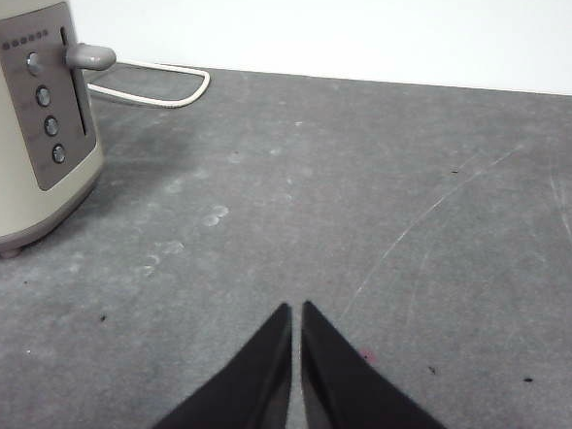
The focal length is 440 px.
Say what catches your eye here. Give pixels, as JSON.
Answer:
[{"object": "white power cord", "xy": [170, 104]}]

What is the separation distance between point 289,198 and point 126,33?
0.493 meters

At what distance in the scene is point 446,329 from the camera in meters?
0.275

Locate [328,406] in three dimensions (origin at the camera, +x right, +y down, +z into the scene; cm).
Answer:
(0.8, 3.4, 7.7)

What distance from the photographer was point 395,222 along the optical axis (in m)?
0.372

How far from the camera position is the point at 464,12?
632 mm

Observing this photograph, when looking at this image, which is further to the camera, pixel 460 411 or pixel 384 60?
pixel 384 60

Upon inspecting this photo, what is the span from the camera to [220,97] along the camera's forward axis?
61.1cm

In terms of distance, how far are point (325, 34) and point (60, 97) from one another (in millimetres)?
467

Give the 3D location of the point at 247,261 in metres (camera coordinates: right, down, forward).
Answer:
(-0.028, 0.035, 0.322)

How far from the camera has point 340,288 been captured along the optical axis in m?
0.302

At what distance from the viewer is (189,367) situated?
0.245m

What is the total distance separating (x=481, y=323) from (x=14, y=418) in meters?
0.267

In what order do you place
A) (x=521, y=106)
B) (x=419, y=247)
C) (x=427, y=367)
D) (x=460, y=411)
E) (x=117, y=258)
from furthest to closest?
(x=521, y=106), (x=419, y=247), (x=117, y=258), (x=427, y=367), (x=460, y=411)

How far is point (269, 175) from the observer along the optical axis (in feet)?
1.424

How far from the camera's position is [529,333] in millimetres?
275

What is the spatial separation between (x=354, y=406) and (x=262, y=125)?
1.594 ft

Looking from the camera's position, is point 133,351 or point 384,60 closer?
point 133,351
